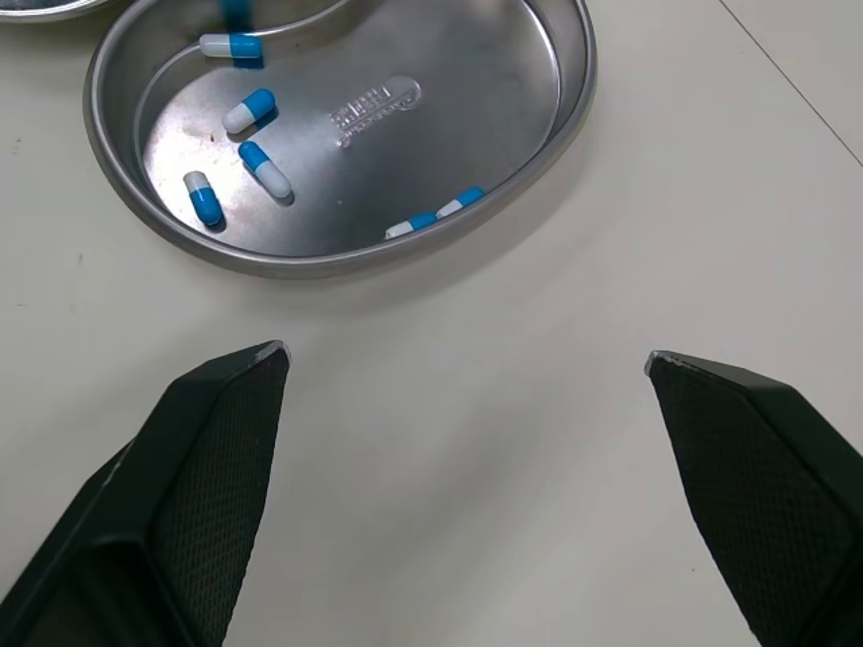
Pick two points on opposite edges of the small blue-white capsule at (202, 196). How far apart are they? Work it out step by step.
True span ≈ 2.0 cm
Endpoints: (190, 172), (216, 224)
Span in the image = √((216 − 190)² + (224 − 172)²) = 58 px
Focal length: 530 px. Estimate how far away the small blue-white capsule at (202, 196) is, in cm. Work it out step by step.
Depth = focal length × true span ÷ span in the image = 530 × 2.0 ÷ 58 = 18.3 cm
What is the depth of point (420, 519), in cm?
15.8
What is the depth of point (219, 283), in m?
0.175
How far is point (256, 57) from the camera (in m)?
0.190
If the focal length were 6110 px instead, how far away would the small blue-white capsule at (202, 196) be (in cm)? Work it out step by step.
Depth = focal length × true span ÷ span in the image = 6110 × 2.0 ÷ 58 = 210.7 cm
